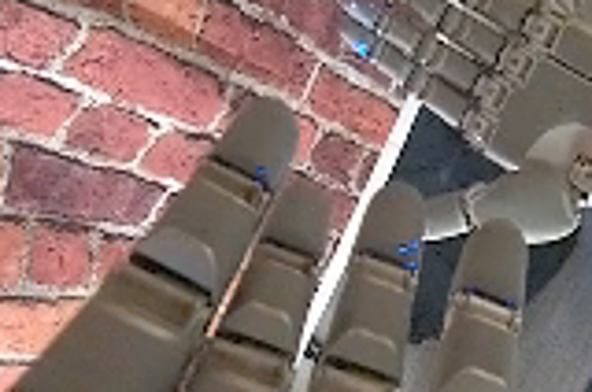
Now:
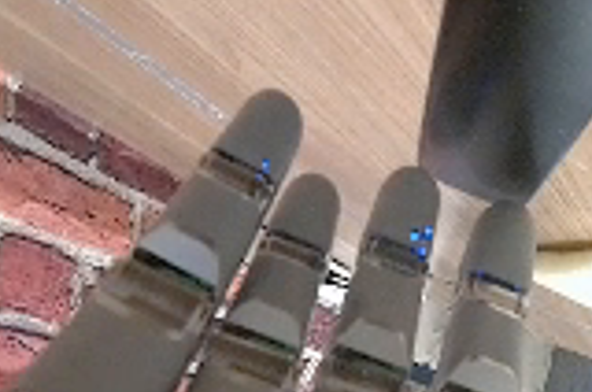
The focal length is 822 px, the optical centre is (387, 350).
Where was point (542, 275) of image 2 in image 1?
out of view
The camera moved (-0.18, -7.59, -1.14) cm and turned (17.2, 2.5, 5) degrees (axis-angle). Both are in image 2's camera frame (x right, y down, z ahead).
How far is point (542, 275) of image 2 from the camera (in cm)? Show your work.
Same point in image 1: out of view, so can't triangulate
Estimated depth ~ 51.0 cm
